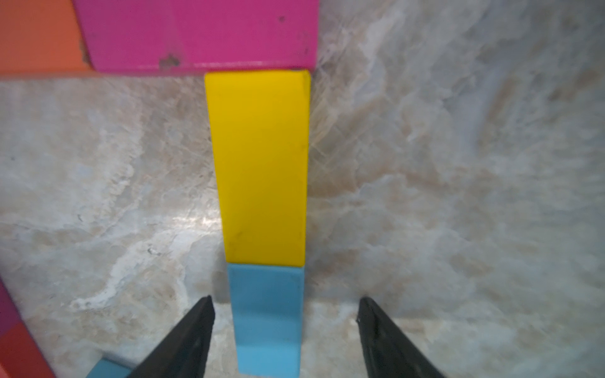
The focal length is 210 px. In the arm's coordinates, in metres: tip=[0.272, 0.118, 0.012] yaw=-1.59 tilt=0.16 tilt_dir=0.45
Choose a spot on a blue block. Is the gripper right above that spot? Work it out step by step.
Blue block: pixel (267, 324)
Where the gripper would land: (290, 309)
Error right in the picture ~ -0.009 m
Error up in the picture ~ 0.001 m
Picture right, in the arm's axes = (cos(yaw), sin(yaw)) = (cos(-1.59), sin(-1.59)) = (-0.019, -1.000)
Picture up, in the arm's axes = (-sin(yaw), cos(yaw)) = (1.000, -0.019)
Move = error right * picture right + error up * picture up = -0.009 * (-0.019, -1.000) + 0.001 * (1.000, -0.019) = (0.001, 0.009) m
Target = tip + move = (0.272, 0.118) + (0.001, 0.009) = (0.273, 0.127) m
Distance to move = sqrt(0.001**2 + 0.009**2) = 0.009 m
Lined up (within 0.02 m)? 0.009 < 0.02, so yes
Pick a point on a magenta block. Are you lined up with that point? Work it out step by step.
Magenta block: pixel (196, 32)
Where the gripper would land: (290, 309)
Error right in the picture ~ -0.025 m
Error up in the picture ~ 0.097 m
Picture right, in the arm's axes = (cos(yaw), sin(yaw)) = (cos(-1.59), sin(-1.59)) = (-0.019, -1.000)
Picture up, in the arm's axes = (-sin(yaw), cos(yaw)) = (1.000, -0.019)
Move = error right * picture right + error up * picture up = -0.025 * (-0.019, -1.000) + 0.097 * (1.000, -0.019) = (0.097, 0.023) m
Target = tip + move = (0.272, 0.118) + (0.097, 0.023) = (0.369, 0.141) m
Distance to move = sqrt(0.097**2 + 0.023**2) = 0.100 m
Lined up (within 0.02 m)? 0.100 >= 0.02, so no
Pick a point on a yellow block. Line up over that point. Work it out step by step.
Yellow block: pixel (262, 163)
Where the gripper would land: (290, 309)
Error right in the picture ~ -0.009 m
Error up in the picture ~ 0.064 m
Picture right, in the arm's axes = (cos(yaw), sin(yaw)) = (cos(-1.59), sin(-1.59)) = (-0.019, -1.000)
Picture up, in the arm's axes = (-sin(yaw), cos(yaw)) = (1.000, -0.019)
Move = error right * picture right + error up * picture up = -0.009 * (-0.019, -1.000) + 0.064 * (1.000, -0.019) = (0.064, 0.008) m
Target = tip + move = (0.272, 0.118) + (0.064, 0.008) = (0.336, 0.126) m
Distance to move = sqrt(0.064**2 + 0.008**2) = 0.064 m
Lined up to begin with (within 0.02 m)? 0.064 >= 0.02, so no
